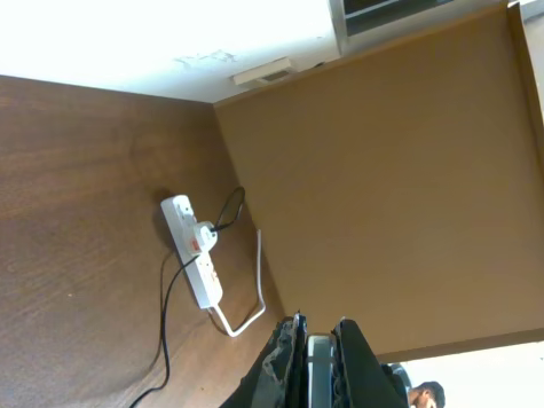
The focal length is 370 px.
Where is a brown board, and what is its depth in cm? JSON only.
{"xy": [389, 154], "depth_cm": 96.4}
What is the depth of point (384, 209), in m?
0.99
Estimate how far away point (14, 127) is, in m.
0.40
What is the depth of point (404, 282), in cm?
103.0
